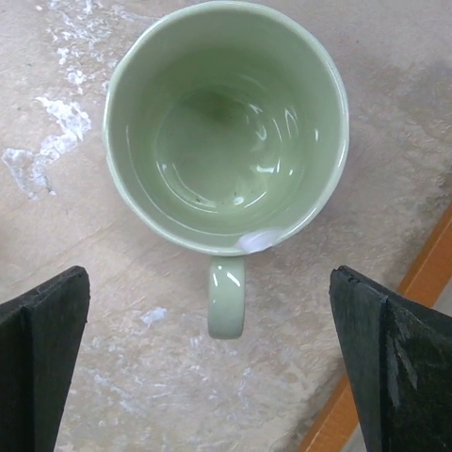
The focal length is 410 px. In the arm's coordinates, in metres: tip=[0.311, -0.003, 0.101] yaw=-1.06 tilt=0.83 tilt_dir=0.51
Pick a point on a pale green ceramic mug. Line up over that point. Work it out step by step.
Pale green ceramic mug: pixel (227, 112)
Going straight down, the gripper lands at: (209, 270)
Error right in the image ≈ 0.009 m
Error up in the image ≈ 0.076 m
Image right, in the arm's axes = (cos(yaw), sin(yaw)) = (cos(-1.06), sin(-1.06)) = (0.489, -0.872)
Image up, in the arm's axes = (-sin(yaw), cos(yaw)) = (0.872, 0.489)
Move = error right × image right + error up × image up = 0.009 × (0.489, -0.872) + 0.076 × (0.872, 0.489) = (0.071, 0.029) m
Target = tip + move = (0.311, -0.003) + (0.071, 0.029) = (0.382, 0.026) m
Length of the move = √(0.071² + 0.029²) = 0.077 m
Lined up to begin with (within 0.02 m)? 0.077 ≥ 0.02, so no
